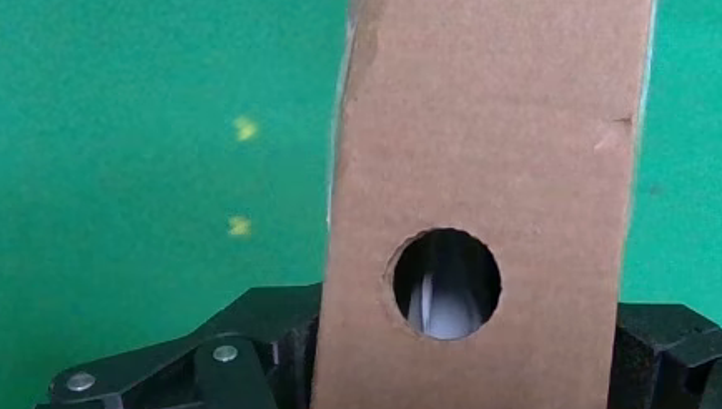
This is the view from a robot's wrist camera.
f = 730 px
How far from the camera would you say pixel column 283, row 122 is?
0.420 m

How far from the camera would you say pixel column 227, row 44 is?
0.427 m

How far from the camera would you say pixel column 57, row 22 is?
0.424 m

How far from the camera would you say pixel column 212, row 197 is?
0.412 m

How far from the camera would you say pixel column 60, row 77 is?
0.418 m

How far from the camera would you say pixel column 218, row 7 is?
0.431 m

